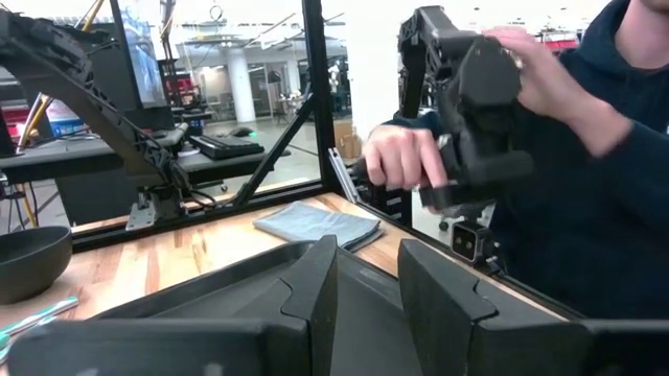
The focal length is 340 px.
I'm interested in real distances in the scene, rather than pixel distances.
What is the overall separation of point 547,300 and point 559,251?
0.14 meters

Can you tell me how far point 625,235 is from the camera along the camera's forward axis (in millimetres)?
443

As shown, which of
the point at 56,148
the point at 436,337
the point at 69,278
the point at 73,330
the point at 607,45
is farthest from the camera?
the point at 56,148

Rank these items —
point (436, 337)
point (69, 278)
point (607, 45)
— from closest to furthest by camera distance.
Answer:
point (436, 337), point (607, 45), point (69, 278)

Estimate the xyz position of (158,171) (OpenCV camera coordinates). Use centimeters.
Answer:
(-33.9, -3.6, 63.7)

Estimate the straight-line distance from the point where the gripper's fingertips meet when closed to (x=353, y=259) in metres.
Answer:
0.37

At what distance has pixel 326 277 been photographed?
0.249 feet

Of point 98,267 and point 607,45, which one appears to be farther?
point 98,267

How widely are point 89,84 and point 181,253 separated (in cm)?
29.6

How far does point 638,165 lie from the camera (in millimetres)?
355

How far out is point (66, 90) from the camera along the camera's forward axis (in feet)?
1.51

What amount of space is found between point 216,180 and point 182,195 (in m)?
0.29

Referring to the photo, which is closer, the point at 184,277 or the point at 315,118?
the point at 184,277

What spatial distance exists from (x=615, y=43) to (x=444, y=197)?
36.3 cm

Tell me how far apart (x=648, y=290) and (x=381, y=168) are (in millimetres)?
415

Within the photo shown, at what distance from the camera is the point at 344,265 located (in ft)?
1.57

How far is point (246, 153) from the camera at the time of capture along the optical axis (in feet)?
3.45

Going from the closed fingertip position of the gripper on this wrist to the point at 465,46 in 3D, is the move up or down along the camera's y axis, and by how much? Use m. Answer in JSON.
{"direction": "up", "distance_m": 0.146}

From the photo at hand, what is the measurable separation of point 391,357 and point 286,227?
338 millimetres

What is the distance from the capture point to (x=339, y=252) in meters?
0.49

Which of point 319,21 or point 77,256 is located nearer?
point 77,256

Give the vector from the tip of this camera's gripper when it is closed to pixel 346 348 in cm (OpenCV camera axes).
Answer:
(-0.1, 14.6, 24.4)

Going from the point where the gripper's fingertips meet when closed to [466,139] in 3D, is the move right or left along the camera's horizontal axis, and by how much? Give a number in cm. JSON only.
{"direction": "right", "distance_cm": 9.7}

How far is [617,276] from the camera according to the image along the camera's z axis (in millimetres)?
456

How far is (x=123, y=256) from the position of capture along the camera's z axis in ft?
1.94

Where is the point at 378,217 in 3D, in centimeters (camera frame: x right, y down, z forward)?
(7.9, 5.2, 65.1)

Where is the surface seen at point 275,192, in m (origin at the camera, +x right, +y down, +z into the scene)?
(-0.149, 0.004, 0.812)
